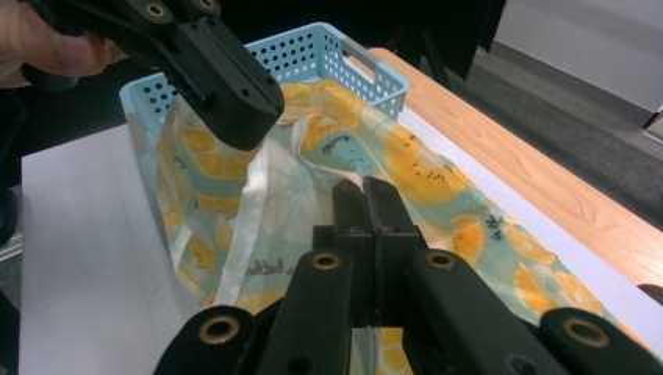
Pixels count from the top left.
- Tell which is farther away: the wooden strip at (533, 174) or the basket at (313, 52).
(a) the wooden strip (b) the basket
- b
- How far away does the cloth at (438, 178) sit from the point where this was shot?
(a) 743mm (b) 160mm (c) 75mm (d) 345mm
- b
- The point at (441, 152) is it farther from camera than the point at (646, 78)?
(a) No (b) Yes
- a
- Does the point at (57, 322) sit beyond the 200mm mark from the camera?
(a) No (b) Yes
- b
